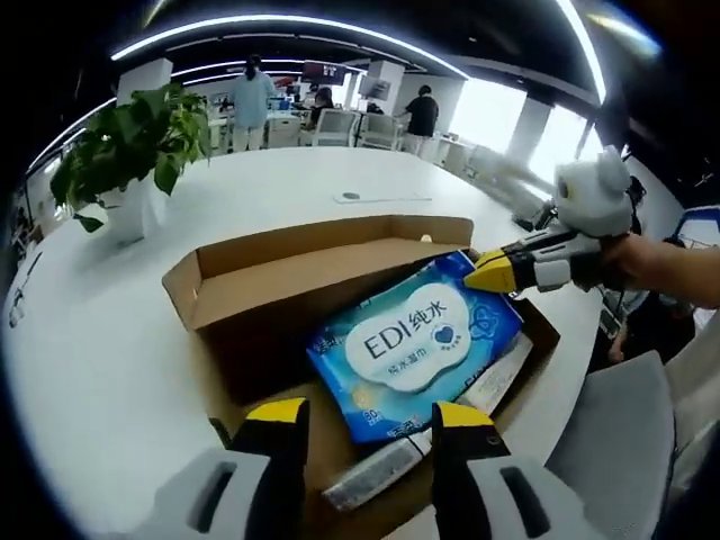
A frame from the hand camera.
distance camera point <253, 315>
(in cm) 14.8
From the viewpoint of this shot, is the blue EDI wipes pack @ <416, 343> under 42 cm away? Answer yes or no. yes
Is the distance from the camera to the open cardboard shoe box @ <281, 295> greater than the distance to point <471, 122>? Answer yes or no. no
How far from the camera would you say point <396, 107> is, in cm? 428.4
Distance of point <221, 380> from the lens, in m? 0.139
